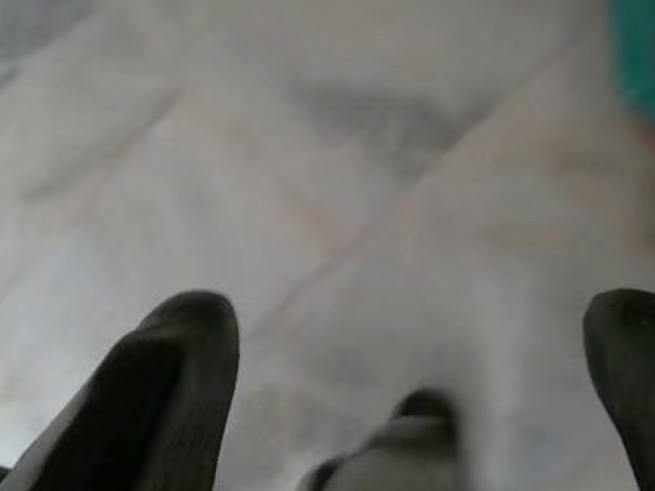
Say which is more distant from the camera: the point at <32, 153> or the point at <508, 421>. The point at <32, 153>
For the point at <265, 453> and the point at <11, 98>, which is farther from the camera? The point at <11, 98>
how about the point at <468, 249>, is it farther than 10 inches from the camera
Write 1 for yes and 0 for no. 1
For this image, determine the depth of the point at <390, 213>. Approximately 25.2 inches
Guess how far the point at <484, 360> is from the lens. Approximately 23.3 inches
Let me check the distance from the point at <265, 453> to the point at <484, 360>. Approximately 9.6 inches
Kindly provide the distance between the point at <390, 213> and the point at <32, 153>. Approximately 18.7 inches
